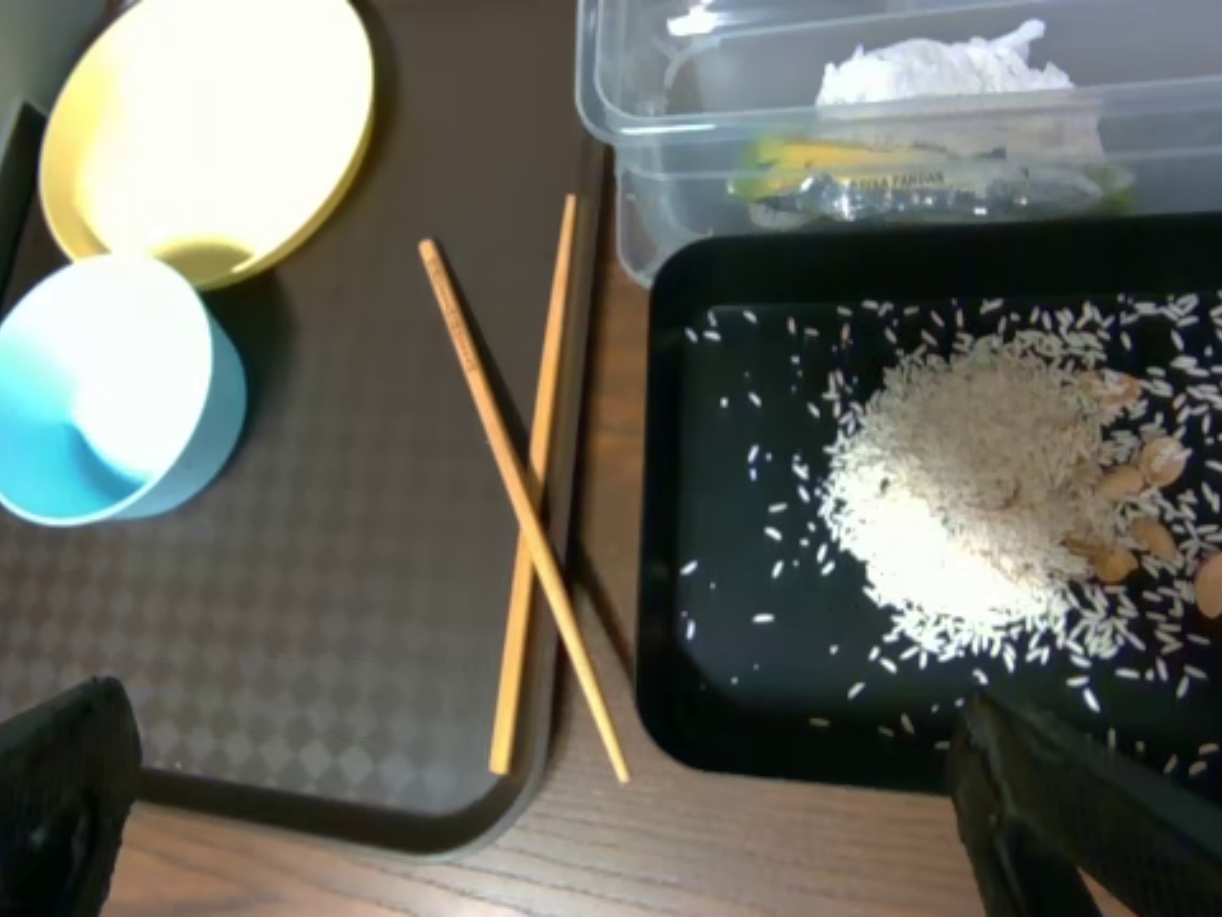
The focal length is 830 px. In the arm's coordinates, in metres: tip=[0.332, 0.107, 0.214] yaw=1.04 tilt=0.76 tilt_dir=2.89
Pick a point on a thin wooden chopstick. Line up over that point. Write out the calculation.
Thin wooden chopstick: pixel (502, 447)
Where the gripper would land: (684, 722)
Gap right in the picture ≈ -0.067 m
Gap up in the picture ≈ 0.104 m
Picture right, in the arm's axes = (cos(yaw), sin(yaw)) = (cos(1.04), sin(1.04)) = (0.506, 0.862)
Picture up, in the arm's axes = (-sin(yaw), cos(yaw)) = (-0.862, 0.506)
Move = gap right × picture right + gap up × picture up = -0.067 × (0.506, 0.862) + 0.104 × (-0.862, 0.506) = (-0.124, -0.005) m
Target = tip + move = (0.332, 0.107) + (-0.124, -0.005) = (0.208, 0.102) m
Distance to move = √((-0.124)² + (-0.005)²) = 0.124 m
Lined up before the move (within 0.02 m)? 0.124 ≥ 0.02, so no
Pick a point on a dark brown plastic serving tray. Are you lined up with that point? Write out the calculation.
Dark brown plastic serving tray: pixel (288, 612)
Where the gripper would land: (684, 722)
Gap right in the picture ≈ -0.162 m
Gap up in the picture ≈ 0.042 m
Picture right, in the arm's axes = (cos(yaw), sin(yaw)) = (cos(1.04), sin(1.04)) = (0.506, 0.862)
Picture up, in the arm's axes = (-sin(yaw), cos(yaw)) = (-0.862, 0.506)
Move = gap right × picture right + gap up × picture up = -0.162 × (0.506, 0.862) + 0.042 × (-0.862, 0.506) = (-0.118, -0.118) m
Target = tip + move = (0.332, 0.107) + (-0.118, -0.118) = (0.214, -0.011) m
Distance to move = √((-0.118)² + (-0.118)²) = 0.167 m
Lined up (within 0.02 m)? 0.167 ≥ 0.02, so no
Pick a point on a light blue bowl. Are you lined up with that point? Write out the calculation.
Light blue bowl: pixel (108, 416)
Where the gripper would land: (684, 722)
Gap right in the picture ≈ -0.265 m
Gap up in the picture ≈ 0.135 m
Picture right, in the arm's axes = (cos(yaw), sin(yaw)) = (cos(1.04), sin(1.04)) = (0.506, 0.862)
Picture up, in the arm's axes = (-sin(yaw), cos(yaw)) = (-0.862, 0.506)
Move = gap right × picture right + gap up × picture up = -0.265 × (0.506, 0.862) + 0.135 × (-0.862, 0.506) = (-0.250, -0.160) m
Target = tip + move = (0.332, 0.107) + (-0.250, -0.160) = (0.082, -0.053) m
Distance to move = √((-0.250)² + (-0.160)²) = 0.297 m
Lined up (within 0.02 m)? 0.297 ≥ 0.02, so no
